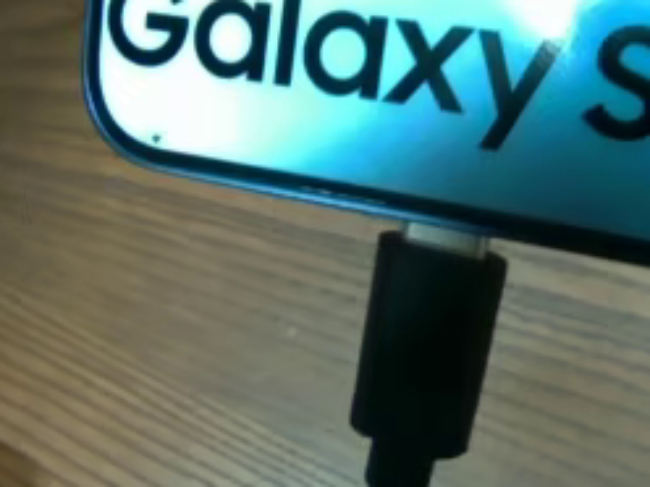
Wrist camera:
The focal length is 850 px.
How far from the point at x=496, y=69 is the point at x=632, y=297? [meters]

0.24 m

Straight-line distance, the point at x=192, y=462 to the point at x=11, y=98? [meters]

0.17 m

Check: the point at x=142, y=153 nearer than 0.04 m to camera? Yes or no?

No

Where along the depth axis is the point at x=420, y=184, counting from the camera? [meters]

0.07 m

